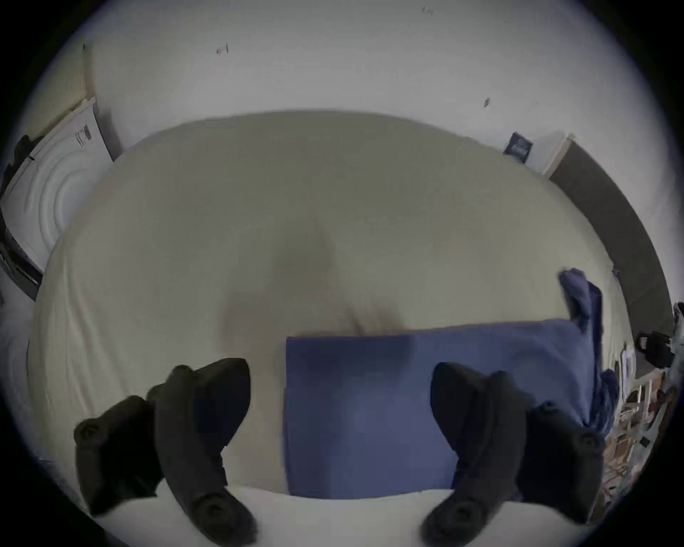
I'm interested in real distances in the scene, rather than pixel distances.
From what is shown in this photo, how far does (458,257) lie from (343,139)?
0.328 m

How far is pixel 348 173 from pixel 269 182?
117 millimetres

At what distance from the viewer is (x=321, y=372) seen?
141 millimetres

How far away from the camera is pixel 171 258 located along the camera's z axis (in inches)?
6.83

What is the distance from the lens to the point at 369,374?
14.4 centimetres

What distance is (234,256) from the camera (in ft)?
0.602

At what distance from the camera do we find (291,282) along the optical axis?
0.578 ft

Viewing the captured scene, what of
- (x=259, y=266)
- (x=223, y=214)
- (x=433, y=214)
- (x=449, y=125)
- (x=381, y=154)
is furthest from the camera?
(x=449, y=125)

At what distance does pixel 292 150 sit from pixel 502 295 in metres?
0.397

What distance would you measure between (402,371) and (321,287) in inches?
3.94

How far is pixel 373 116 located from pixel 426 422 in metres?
0.738

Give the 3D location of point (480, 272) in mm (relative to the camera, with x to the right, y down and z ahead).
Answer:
(168, -3, 209)

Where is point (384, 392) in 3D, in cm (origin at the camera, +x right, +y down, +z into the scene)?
(3.2, 9.2, 13.7)

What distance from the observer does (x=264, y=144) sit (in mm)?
326

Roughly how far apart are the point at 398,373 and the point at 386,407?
29mm

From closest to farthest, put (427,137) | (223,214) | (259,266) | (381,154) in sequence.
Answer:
(259,266), (223,214), (381,154), (427,137)

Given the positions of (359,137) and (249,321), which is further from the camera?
(359,137)

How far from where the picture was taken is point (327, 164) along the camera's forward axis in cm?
29.1

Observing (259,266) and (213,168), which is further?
(213,168)

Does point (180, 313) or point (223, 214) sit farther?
point (223, 214)

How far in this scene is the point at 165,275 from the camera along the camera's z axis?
0.162 metres

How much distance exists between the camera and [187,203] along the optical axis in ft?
0.723

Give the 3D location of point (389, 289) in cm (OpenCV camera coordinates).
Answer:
(4.4, 1.4, 18.3)
